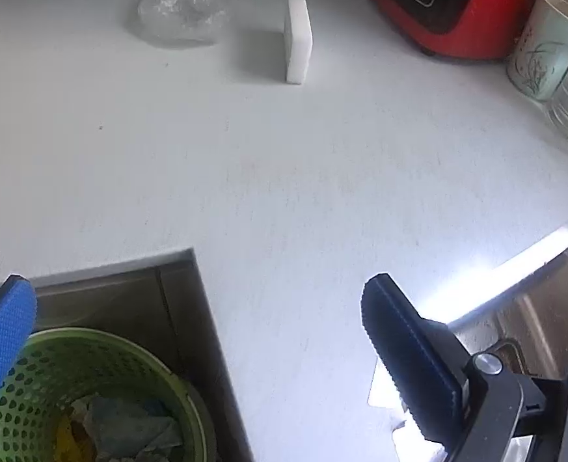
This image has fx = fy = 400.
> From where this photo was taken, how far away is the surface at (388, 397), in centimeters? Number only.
26.0
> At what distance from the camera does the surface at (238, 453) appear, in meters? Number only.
0.240
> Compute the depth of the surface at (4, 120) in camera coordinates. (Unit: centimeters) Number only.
31.7
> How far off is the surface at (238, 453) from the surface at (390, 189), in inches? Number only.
9.6
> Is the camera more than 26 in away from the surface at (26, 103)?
No.
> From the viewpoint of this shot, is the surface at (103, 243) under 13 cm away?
No.
